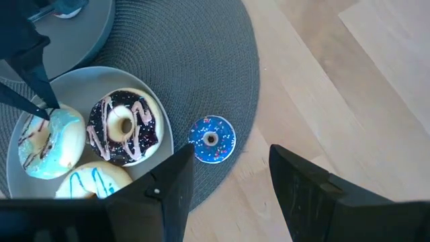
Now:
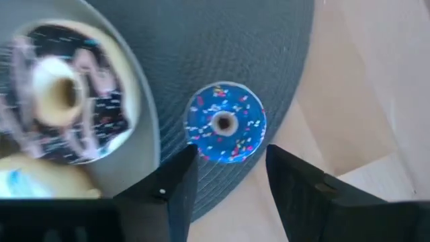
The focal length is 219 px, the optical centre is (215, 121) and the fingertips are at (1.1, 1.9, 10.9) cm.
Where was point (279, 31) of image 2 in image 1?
[241, 86]
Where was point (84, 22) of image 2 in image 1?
[136, 88]
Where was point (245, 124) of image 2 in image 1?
[221, 137]
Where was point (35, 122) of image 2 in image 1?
[108, 140]
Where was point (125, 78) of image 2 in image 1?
[156, 115]
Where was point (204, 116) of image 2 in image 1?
[198, 134]
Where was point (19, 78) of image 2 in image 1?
[103, 117]
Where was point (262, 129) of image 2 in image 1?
[232, 140]
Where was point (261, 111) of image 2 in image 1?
[230, 129]
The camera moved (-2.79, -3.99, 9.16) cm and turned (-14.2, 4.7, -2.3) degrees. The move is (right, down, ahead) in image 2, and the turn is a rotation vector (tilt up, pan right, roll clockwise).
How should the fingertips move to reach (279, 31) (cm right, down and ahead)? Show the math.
Same point in image 1: (241, 86)
Lens distortion: small
Without the rotation = (241, 86) rotated by (14.2, -4.7, 2.3) degrees = (227, 28)
Disparity in x = 227 − 279 = -52 px
Pixels from centre = 227 − 215 = 12 px
Depth = (focal length × move right − pixels from centre × move ahead) / disparity = (219 × (-2.79) − 12 × 9.16) / (-52) = (-611.01 − 109.92) / (-52) = -720.93 / (-52) = 13.9 cm
Right of the camera = (x − centre x) × depth / focal length = (279 − 215) × 13.9 / 219 = 4.1 cm
Down from the camera = (y − centre y) × depth / focal length = (31 − 121) × 13.9 / 219 = -5.7 cm
From the fingertips = (right, down, depth) − fingertips = (4.1, -5.7, 13.9) − (1.1, 1.9, 10.9) = (3.0, -7.6, 3.0) cm
If I closed now, would that point be between the fingertips? no
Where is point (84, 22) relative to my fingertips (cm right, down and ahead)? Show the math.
Same point in image 1: (136, 88)
Lens distortion: small
Without the rotation = (136, 88) rotated by (14.2, -4.7, 2.3) degrees = (111, 23)
Disparity in x = 111 − 84 = 27 px
Pixels from centre = 111 − 215 = -104 px
Depth = (focal length × move right − pixels from centre × move ahead) / disparity = (219 × (-2.79) − (-104) × 9.16) / 27 = (-611.01 − (-952.64)) / 27 = 341.63 / 27 = 12.7 cm
Right of the camera = (x − centre x) × depth / focal length = (84 − 215) × 12.7 / 219 = -7.6 cm
Down from the camera = (y − centre y) × depth / focal length = (22 − 121) × 12.7 / 219 = -5.7 cm
From the fingertips = (right, down, depth) − fingertips = (-7.6, -5.7, 12.7) − (1.1, 1.9, 10.9) = (-8.7, -7.6, 1.8) cm
If I closed now, would that point be between the fingertips? no
